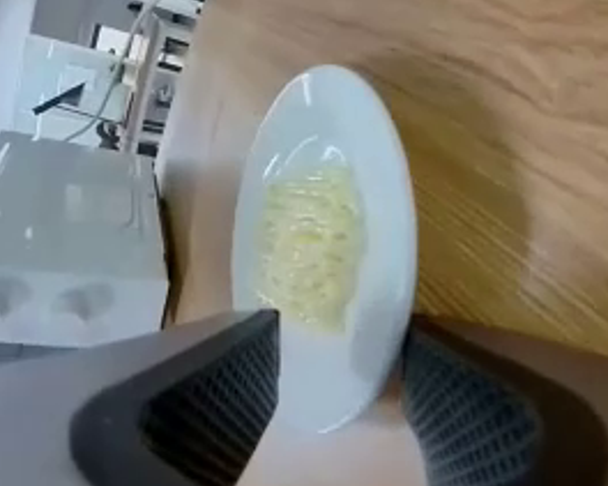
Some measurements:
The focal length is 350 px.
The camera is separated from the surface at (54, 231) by thirty-three centimetres.
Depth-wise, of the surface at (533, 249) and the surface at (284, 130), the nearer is the surface at (533, 249).
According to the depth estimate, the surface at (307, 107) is thirteen centimetres from the camera.
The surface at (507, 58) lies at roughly eight centimetres from the camera.
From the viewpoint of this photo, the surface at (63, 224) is thirty-four centimetres away.
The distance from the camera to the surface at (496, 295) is nine centimetres.
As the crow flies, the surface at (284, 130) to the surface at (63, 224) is thirty-two centimetres.
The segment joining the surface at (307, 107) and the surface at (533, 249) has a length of nine centimetres.
